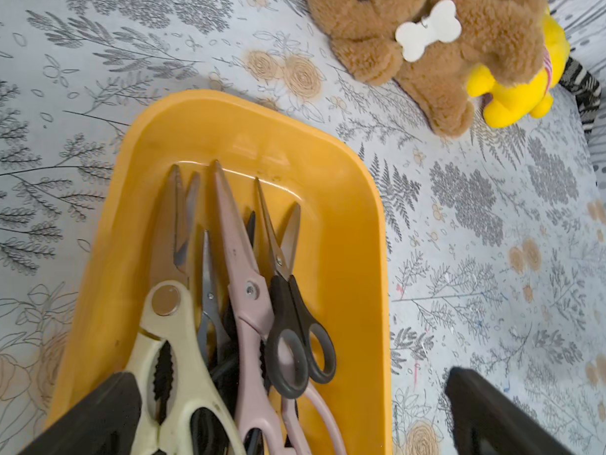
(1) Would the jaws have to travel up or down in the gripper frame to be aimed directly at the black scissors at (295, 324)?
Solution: Down.
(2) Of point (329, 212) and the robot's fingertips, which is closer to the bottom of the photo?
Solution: The robot's fingertips.
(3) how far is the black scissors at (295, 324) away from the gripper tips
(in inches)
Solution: 5 inches.
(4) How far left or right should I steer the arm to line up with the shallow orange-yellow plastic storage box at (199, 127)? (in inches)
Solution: Left: 2 inches.
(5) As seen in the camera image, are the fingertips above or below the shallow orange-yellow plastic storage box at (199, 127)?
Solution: Below.
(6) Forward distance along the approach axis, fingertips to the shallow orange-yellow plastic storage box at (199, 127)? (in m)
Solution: 0.14 metres.
